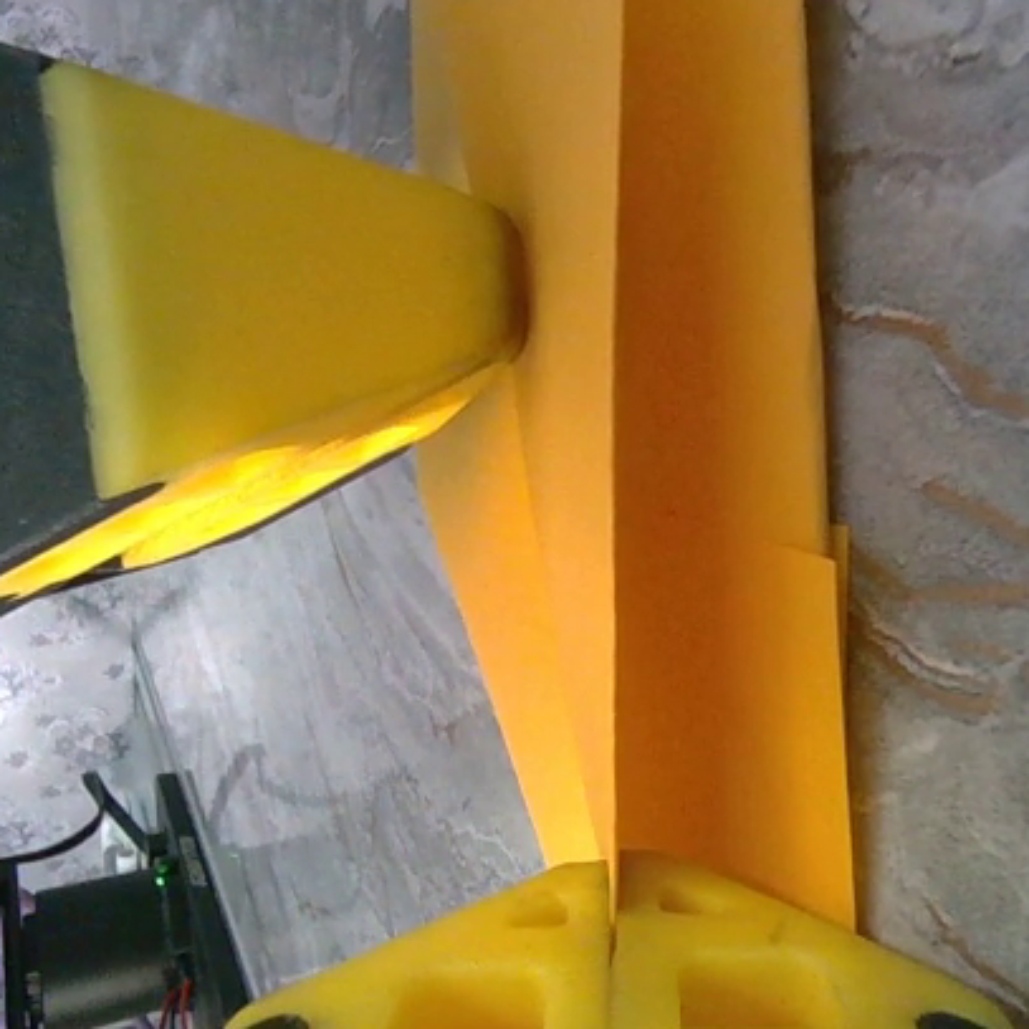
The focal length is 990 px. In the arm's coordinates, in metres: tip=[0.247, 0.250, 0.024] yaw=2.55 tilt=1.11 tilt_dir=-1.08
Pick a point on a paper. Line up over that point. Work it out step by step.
Paper: at (630, 506)
Where the gripper would land: (712, 885)
Offset right in the picture: about 0.005 m (as if seen from straight overhead; perspective puts the point's pixel left of the landing spot)
Offset up in the picture: about 0.038 m
Picture right, in the arm's axes = (cos(yaw), sin(yaw)) = (cos(2.55), sin(2.55)) = (-0.830, 0.558)
Picture up, in the arm's axes = (-sin(yaw), cos(yaw)) = (-0.558, -0.830)
Move = offset right * picture right + offset up * picture up = 0.005 * (-0.830, 0.558) + 0.038 * (-0.558, -0.830) = (-0.025, -0.029) m
Goal = tip + move = (0.247, 0.250) + (-0.025, -0.029) = (0.222, 0.221) m
Distance to move = sqrt((-0.025)^2 + (-0.029)^2) = 0.038 m
Lined up before moving (within 0.02 m)? 0.038 >= 0.02, so no
